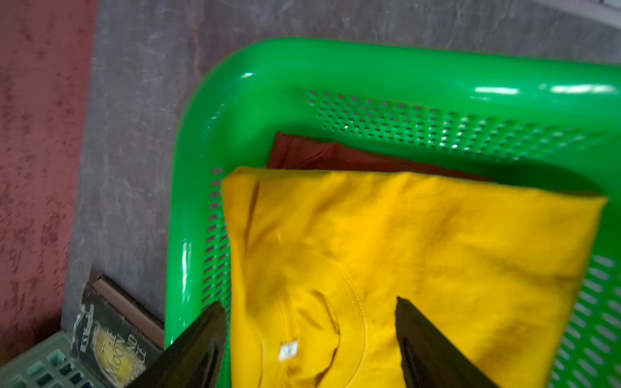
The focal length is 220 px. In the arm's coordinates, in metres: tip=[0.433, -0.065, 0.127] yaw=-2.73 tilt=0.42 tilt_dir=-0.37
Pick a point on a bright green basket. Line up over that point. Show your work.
Bright green basket: at (268, 67)
Where the gripper would land: (334, 254)
Gap right in the picture ~ -0.027 m
Gap up in the picture ~ 0.103 m
Picture right, in the arm's axes = (cos(yaw), sin(yaw)) = (cos(-2.73), sin(-2.73)) = (-0.916, -0.400)
Picture up, in the arm's axes = (-sin(yaw), cos(yaw)) = (0.400, -0.916)
Move = gap right * picture right + gap up * picture up = -0.027 * (-0.916, -0.400) + 0.103 * (0.400, -0.916) = (0.066, -0.084) m
New position = tip + move = (0.433, -0.065) + (0.066, -0.084) = (0.499, -0.149) m
Distance to move = sqrt(0.066**2 + (-0.084)**2) = 0.107 m
Lined up before moving (within 0.02 m)? 0.107 >= 0.02, so no
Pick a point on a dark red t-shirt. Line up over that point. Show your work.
Dark red t-shirt: at (319, 154)
Where the gripper would land: (334, 254)
Gap right in the picture ~ -0.020 m
Gap up in the picture ~ 0.064 m
Picture right, in the arm's axes = (cos(yaw), sin(yaw)) = (cos(-2.73), sin(-2.73)) = (-0.916, -0.400)
Picture up, in the arm's axes = (-sin(yaw), cos(yaw)) = (0.400, -0.916)
Move = gap right * picture right + gap up * picture up = -0.020 * (-0.916, -0.400) + 0.064 * (0.400, -0.916) = (0.044, -0.051) m
New position = tip + move = (0.433, -0.065) + (0.044, -0.051) = (0.477, -0.116) m
Distance to move = sqrt(0.044**2 + (-0.051)**2) = 0.067 m
Lined up before moving (within 0.02 m)? 0.067 >= 0.02, so no
